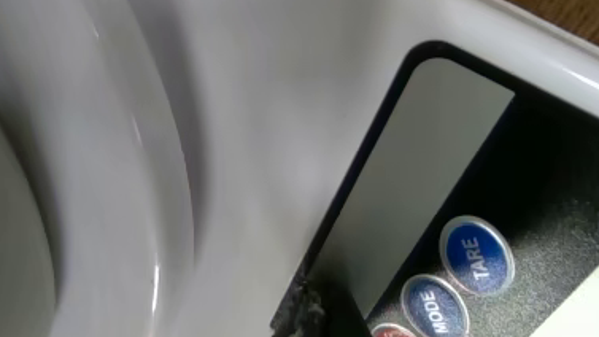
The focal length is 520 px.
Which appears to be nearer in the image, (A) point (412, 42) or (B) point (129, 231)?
(A) point (412, 42)

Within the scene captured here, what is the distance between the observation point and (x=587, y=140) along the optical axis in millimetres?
66

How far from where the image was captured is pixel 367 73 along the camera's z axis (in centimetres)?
7.5

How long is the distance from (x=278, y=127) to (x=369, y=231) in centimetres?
2.3

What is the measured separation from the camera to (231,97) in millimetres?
88

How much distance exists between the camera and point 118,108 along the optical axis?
86 millimetres

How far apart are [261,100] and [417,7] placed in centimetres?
3.0

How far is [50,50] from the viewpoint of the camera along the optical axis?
0.085 meters

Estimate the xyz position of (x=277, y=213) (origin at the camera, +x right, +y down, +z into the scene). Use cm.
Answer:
(-0.4, 0.8, 9.4)

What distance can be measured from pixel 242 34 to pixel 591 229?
0.060 metres

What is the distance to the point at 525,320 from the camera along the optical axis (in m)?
0.084

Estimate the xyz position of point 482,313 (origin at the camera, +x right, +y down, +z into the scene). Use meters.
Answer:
(0.031, 0.024, 0.086)

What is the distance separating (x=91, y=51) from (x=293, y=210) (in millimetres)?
42

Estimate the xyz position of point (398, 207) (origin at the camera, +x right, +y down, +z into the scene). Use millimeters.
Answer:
(16, 6, 83)

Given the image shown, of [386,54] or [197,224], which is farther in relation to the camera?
[197,224]

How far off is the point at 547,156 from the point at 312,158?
36 mm

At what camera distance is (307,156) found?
8.6 cm

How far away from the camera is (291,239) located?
0.096 meters

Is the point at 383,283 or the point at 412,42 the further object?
the point at 383,283

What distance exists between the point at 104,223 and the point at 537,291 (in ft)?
0.252

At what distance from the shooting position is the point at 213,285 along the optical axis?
0.110 metres
